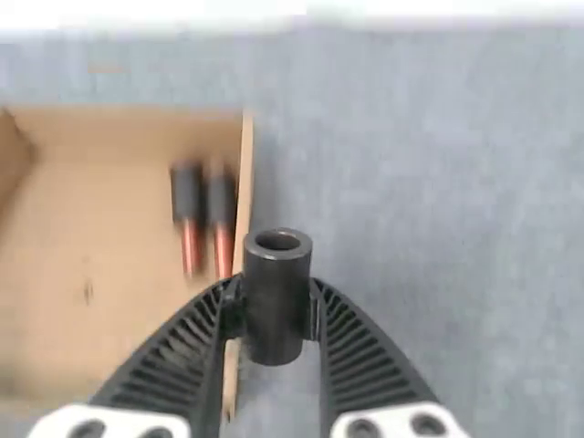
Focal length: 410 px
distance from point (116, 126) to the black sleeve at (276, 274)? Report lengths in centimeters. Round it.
21 centimeters.
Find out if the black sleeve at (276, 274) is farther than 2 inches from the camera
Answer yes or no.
Yes.
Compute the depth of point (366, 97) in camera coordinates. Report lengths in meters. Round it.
0.36 meters.
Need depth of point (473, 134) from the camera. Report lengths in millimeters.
356 millimeters.
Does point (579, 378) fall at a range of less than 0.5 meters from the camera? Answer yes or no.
Yes.
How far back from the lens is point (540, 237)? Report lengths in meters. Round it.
0.30 meters.
